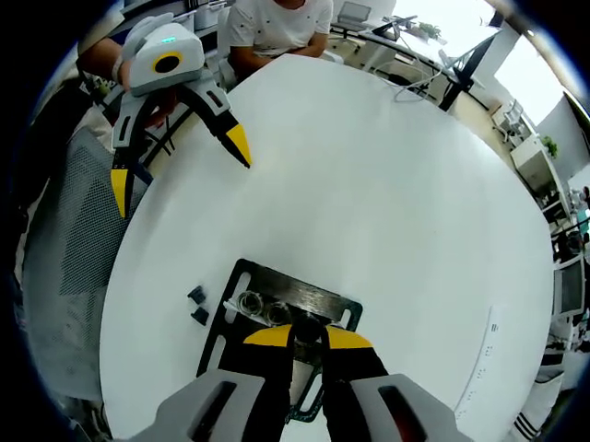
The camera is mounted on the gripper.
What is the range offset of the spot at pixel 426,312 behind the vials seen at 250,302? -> About 4.6 cm
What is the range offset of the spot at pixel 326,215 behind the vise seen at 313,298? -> About 6.6 cm
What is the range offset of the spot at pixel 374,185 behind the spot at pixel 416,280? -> About 3.5 cm
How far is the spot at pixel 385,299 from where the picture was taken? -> About 18.9 cm
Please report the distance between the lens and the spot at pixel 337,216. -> About 21.5 cm
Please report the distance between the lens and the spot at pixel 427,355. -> About 16.8 cm
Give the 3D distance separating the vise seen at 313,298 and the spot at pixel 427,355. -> About 17.5 cm
